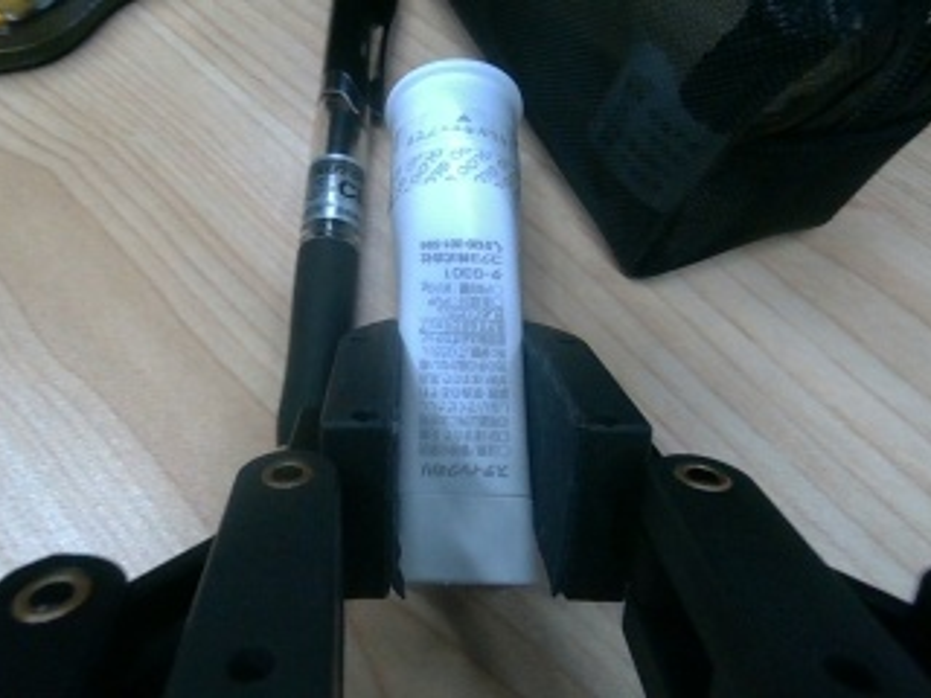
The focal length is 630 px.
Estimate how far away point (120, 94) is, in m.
0.144
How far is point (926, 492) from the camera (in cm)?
10.8
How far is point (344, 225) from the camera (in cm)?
11.8
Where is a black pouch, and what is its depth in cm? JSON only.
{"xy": [722, 109], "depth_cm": 8.4}
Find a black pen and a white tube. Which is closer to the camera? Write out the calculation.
Black pen: pixel (350, 97), depth ≈ 13.3 cm
White tube: pixel (452, 103), depth ≈ 9.6 cm
Compare the depths: 9.6 < 13.3
Answer: white tube
